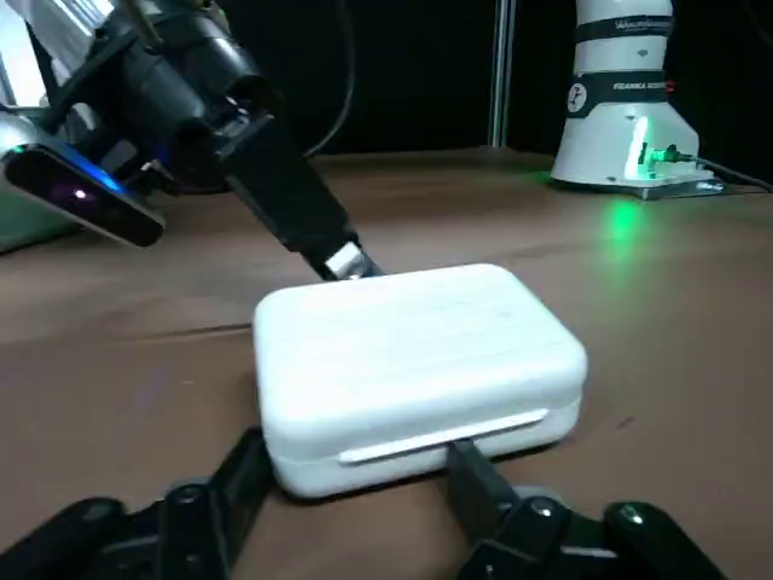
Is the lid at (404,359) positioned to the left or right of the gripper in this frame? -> right
